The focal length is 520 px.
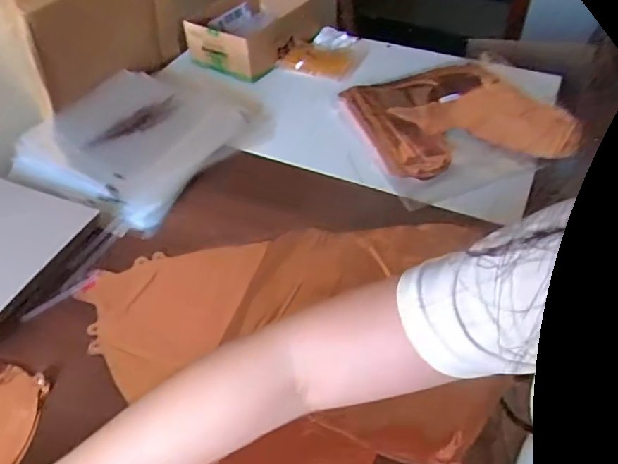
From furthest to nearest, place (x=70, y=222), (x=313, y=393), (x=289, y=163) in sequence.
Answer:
(x=289, y=163) → (x=70, y=222) → (x=313, y=393)

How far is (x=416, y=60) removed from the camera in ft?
3.144

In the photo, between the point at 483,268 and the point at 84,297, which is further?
the point at 84,297

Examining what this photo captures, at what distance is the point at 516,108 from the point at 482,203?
25.9 cm

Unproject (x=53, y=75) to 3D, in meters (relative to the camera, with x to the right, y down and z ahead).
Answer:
(-0.367, -0.224, 0.745)

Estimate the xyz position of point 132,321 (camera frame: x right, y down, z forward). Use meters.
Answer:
(-0.175, 0.089, 0.512)

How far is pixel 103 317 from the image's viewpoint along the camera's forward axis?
0.512 metres

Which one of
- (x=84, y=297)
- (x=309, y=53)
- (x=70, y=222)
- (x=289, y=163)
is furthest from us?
(x=309, y=53)

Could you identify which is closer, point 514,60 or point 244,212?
point 244,212

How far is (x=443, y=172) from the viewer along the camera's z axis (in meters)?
0.643

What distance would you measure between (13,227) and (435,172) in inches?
19.89

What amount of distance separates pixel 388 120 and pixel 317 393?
48.5 cm

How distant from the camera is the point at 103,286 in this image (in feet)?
1.765

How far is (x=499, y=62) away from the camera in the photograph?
88.9 cm

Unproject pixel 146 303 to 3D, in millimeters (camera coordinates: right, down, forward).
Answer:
(-166, 73, 529)

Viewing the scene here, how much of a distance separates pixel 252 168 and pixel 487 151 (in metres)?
0.307

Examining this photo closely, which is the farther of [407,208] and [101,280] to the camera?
[407,208]

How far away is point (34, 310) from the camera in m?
0.514

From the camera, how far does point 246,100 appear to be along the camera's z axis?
762 millimetres

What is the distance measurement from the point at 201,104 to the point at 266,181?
0.642ft

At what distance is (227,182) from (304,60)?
0.338 metres

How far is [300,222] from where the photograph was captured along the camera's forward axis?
59.5cm

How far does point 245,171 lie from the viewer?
0.644 metres
